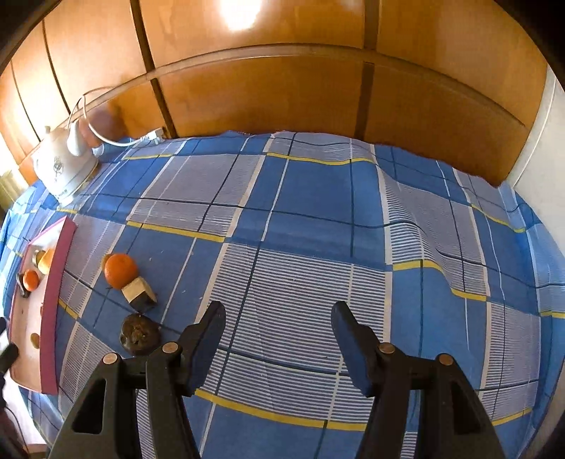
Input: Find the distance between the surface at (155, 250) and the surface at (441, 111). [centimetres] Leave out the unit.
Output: 48.9
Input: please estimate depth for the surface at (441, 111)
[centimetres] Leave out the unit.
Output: 23.5
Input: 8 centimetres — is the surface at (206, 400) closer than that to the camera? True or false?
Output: False
